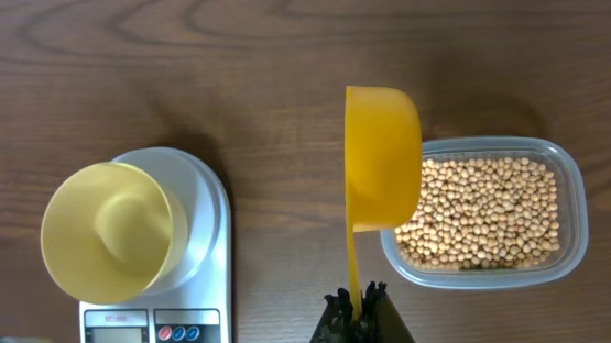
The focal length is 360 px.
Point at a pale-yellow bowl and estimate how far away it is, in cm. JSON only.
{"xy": [116, 223], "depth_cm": 34.0}
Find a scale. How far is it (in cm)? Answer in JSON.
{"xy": [157, 333], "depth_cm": 34.7}
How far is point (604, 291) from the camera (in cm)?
33.6
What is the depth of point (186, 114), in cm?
39.2
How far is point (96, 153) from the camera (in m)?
0.396
